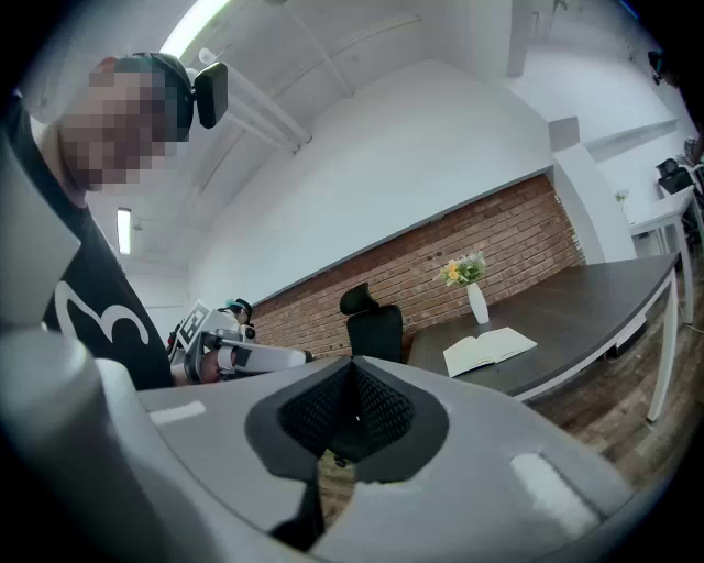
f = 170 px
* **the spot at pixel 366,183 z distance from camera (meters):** 1.13
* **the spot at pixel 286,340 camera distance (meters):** 1.62
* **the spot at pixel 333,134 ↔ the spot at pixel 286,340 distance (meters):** 2.10
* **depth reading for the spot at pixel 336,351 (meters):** 1.36
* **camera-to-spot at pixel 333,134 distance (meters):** 1.28
